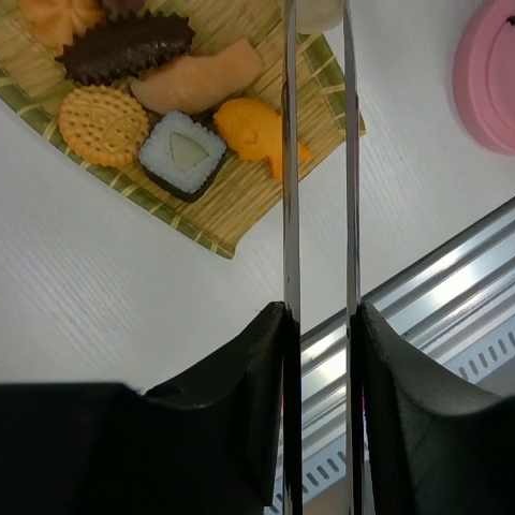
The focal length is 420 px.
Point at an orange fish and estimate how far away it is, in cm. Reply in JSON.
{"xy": [256, 131], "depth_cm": 25.4}
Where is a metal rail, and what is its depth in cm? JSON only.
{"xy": [484, 269], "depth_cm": 36.0}
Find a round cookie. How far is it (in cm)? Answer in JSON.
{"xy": [103, 122], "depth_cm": 23.5}
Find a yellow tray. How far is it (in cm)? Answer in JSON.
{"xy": [200, 220], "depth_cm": 26.7}
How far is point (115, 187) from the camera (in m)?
0.24
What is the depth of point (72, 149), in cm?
22.9
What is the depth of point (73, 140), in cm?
22.5
